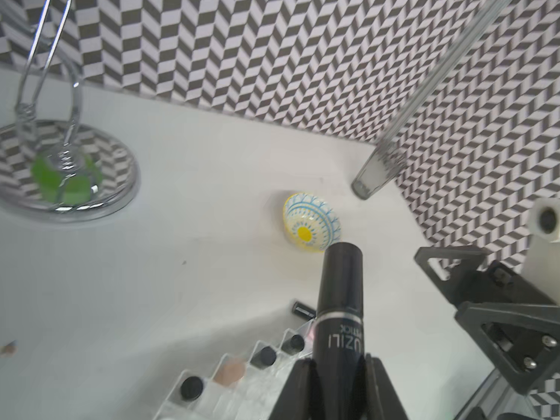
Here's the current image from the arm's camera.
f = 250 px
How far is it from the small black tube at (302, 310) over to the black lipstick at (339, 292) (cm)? roughly 32.4 cm
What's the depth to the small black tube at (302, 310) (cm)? roughly 40.6 cm
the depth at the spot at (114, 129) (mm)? roughly 478 mm
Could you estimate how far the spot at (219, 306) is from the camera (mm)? roughly 379 mm
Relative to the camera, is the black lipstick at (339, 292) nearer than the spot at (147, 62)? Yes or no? yes
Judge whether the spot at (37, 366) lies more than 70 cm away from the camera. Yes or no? no
